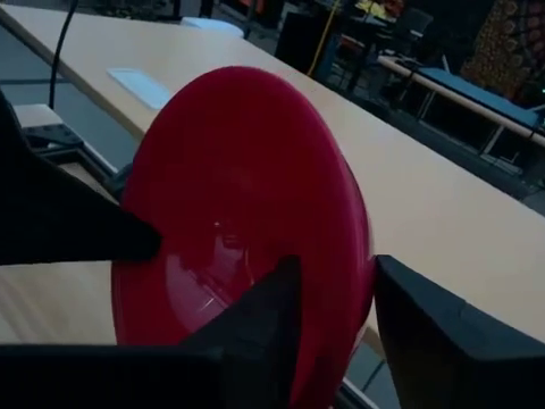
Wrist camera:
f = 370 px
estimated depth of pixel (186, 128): 6 in.
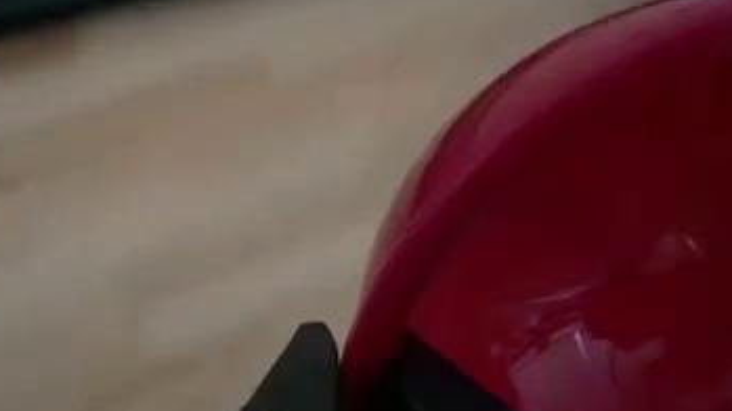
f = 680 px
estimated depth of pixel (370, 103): 13 in.
